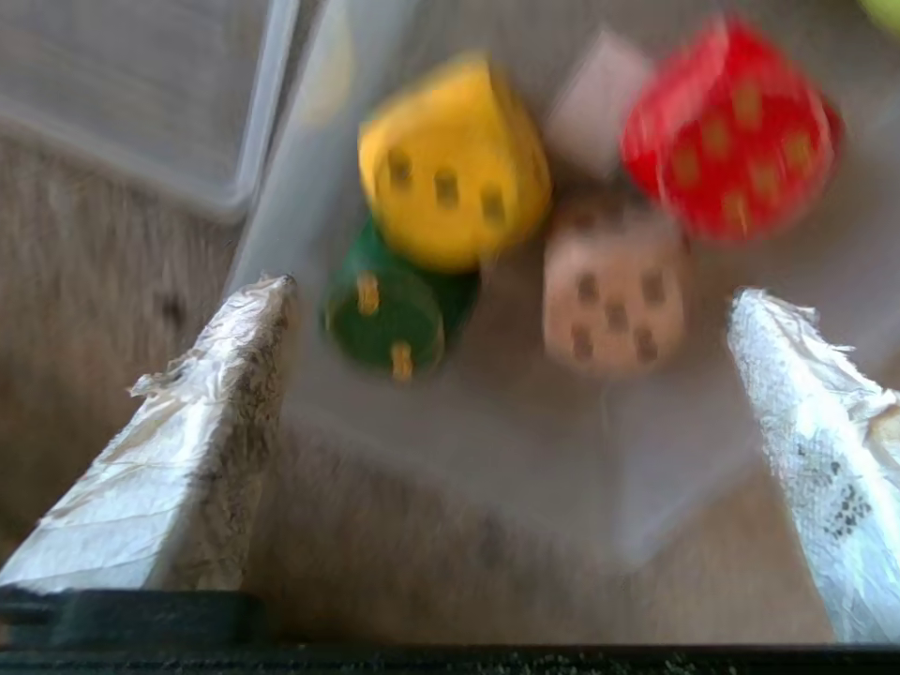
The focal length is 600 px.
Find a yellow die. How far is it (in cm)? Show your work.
Location: (451, 156)
Opposite edges: (407, 91), (498, 250)
Span in pixels = √((498 - 407)² + (250 - 91)²) = 183 px
Physical span ≈ 5.3 cm
Distance = focal length × physical span / span in pixels = 600 × 5.3 / 183 = 17.4 cm
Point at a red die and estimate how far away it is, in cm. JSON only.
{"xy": [735, 129], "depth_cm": 15.9}
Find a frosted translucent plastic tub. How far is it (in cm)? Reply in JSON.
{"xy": [597, 457], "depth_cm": 30.2}
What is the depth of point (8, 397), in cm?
34.6
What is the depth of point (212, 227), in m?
0.261
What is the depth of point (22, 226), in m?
0.277
